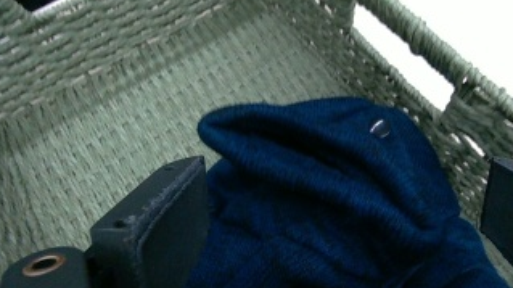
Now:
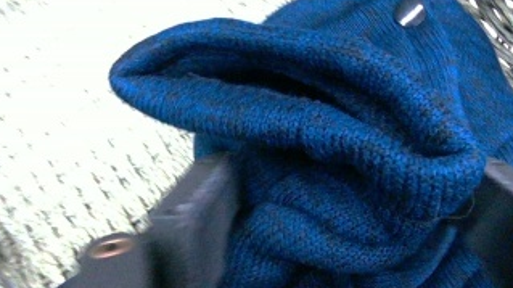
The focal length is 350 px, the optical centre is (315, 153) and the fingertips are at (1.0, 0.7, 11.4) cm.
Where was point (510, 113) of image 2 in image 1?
[445, 203]
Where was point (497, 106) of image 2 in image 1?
[437, 197]
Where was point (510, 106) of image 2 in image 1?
[445, 198]
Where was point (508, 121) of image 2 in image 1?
[444, 208]
